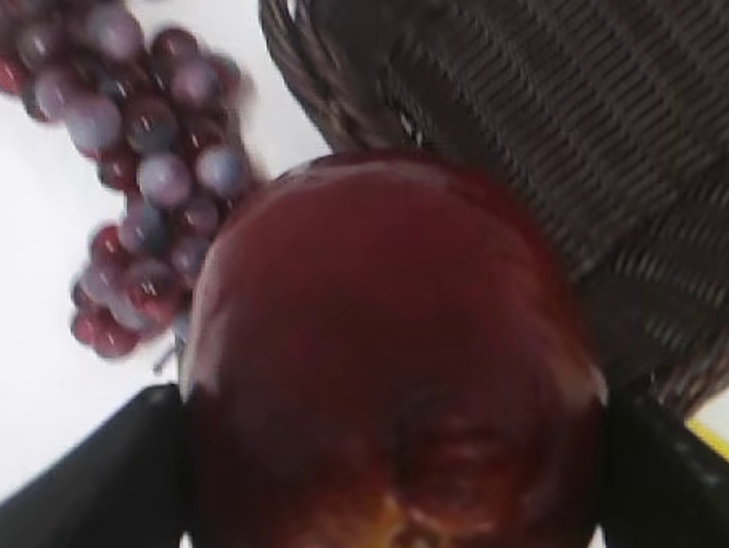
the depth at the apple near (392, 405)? about 0.094 m
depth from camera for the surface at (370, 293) about 0.100 m
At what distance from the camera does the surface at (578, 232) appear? about 0.345 m
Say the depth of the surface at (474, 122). about 0.341 m
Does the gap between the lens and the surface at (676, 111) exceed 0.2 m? yes
